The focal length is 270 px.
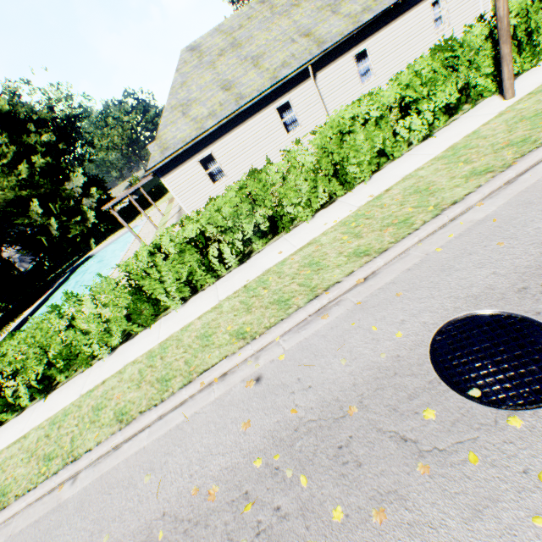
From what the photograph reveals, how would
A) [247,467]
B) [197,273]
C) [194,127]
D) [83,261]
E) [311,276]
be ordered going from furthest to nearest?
[83,261] > [194,127] > [197,273] > [311,276] > [247,467]

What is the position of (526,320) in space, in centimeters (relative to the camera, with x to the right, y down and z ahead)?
(268, 52, 284)

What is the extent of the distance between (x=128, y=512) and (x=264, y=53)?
18.8 m

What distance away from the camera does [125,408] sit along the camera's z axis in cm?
511

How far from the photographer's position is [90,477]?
14.4ft

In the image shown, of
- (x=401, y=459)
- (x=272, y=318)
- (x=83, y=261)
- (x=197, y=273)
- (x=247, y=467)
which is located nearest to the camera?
(x=401, y=459)

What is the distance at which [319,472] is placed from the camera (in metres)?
2.76

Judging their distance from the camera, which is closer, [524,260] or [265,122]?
[524,260]

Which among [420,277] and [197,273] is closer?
[420,277]

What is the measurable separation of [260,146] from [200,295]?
11.0m

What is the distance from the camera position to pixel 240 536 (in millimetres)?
2688

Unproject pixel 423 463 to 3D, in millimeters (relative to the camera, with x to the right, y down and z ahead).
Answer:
(1344, 1704, 2396)

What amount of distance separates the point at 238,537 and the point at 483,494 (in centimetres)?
225

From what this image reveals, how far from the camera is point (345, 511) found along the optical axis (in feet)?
7.93

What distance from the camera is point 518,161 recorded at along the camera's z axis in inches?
185

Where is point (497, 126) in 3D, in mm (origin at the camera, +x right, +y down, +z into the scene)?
(4983, -3176, 5961)

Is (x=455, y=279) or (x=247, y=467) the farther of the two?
(x=455, y=279)

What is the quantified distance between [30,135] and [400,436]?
4628cm

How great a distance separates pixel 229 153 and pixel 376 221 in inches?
455

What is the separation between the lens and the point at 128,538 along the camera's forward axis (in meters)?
3.28

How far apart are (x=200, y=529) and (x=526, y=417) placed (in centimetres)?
337

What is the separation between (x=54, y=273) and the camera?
3803cm

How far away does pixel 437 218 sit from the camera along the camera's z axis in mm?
4660
